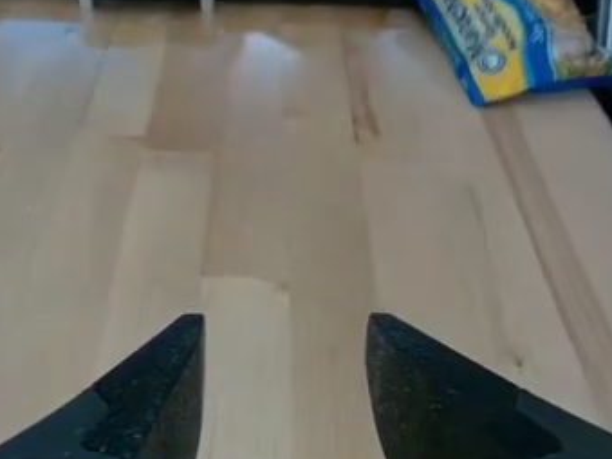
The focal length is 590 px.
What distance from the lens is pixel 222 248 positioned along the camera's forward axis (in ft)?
1.079

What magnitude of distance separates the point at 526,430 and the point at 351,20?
493 millimetres

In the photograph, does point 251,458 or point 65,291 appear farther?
point 65,291

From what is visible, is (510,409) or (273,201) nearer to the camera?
(510,409)

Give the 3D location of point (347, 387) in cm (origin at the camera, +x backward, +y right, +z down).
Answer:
(-28.2, 1.9, 7.5)

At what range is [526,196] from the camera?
1.270 feet

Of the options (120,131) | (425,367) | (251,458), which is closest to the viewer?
(425,367)

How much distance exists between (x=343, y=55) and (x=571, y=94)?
6.87 inches

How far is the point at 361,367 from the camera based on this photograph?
0.953ft

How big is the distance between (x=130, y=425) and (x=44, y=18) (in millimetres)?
502

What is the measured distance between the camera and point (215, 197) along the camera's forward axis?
1.163 feet

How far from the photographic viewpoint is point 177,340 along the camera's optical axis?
9.0 cm

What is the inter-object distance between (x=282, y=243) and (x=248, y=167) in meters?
0.066

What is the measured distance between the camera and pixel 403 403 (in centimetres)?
9.0

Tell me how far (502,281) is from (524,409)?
0.278 m

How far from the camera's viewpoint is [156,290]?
30.5cm

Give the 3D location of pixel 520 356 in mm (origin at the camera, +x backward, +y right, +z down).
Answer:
(-306, 105, 63)

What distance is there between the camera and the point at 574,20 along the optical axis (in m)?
0.478

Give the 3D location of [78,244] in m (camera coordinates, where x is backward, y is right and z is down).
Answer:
(-0.318, -0.129, 0.009)

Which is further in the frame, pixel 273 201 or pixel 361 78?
pixel 361 78

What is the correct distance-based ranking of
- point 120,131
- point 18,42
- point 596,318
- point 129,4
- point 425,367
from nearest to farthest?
point 425,367 → point 596,318 → point 120,131 → point 18,42 → point 129,4

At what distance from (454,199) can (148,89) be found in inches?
8.96

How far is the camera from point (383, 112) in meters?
0.431
